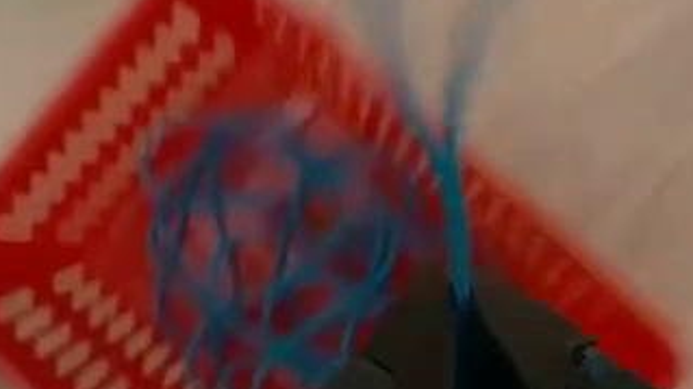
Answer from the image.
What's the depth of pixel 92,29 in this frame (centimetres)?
21.9
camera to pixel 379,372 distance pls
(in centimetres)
6.9
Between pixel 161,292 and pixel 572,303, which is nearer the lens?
pixel 572,303
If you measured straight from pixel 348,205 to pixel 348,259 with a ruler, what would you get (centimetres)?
1.6
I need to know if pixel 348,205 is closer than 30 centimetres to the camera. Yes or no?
yes
